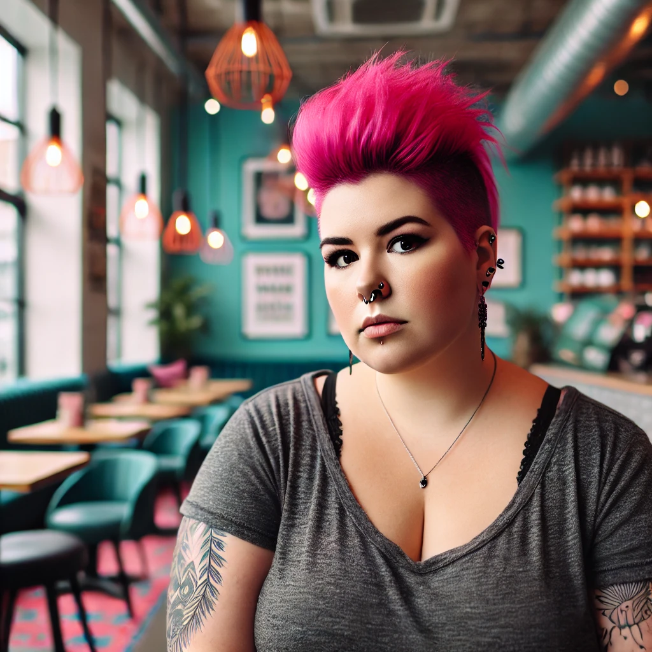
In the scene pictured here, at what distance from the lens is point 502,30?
6.11 metres

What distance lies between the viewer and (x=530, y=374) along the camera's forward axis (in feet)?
3.31

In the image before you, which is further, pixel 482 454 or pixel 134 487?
pixel 134 487

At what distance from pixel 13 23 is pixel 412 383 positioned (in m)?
5.12

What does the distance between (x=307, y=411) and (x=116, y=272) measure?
645cm

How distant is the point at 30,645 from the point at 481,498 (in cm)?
273

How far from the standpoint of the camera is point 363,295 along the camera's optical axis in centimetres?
80

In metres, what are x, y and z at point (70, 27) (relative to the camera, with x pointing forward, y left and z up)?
(5.04, 2.04, 2.38)

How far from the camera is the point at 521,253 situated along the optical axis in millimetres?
7598

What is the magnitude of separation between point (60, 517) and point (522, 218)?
629 cm

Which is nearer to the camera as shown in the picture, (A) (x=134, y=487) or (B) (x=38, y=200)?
(A) (x=134, y=487)

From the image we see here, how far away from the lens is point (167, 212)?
766cm

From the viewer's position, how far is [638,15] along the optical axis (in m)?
3.55

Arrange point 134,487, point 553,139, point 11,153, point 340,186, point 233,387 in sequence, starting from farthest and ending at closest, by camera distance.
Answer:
point 553,139 > point 233,387 > point 11,153 > point 134,487 > point 340,186

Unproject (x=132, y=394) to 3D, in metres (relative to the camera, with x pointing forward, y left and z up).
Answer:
(5.78, 1.77, -0.63)

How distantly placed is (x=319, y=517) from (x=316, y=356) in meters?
6.91

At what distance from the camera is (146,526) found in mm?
2924

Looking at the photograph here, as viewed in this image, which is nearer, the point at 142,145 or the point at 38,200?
the point at 38,200

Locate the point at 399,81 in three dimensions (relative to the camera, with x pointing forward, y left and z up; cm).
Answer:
(85, -10, 33)

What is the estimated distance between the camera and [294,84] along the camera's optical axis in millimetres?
7426

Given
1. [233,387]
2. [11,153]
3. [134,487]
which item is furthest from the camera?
[233,387]

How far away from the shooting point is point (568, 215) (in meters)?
7.37

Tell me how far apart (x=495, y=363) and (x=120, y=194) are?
6.39m
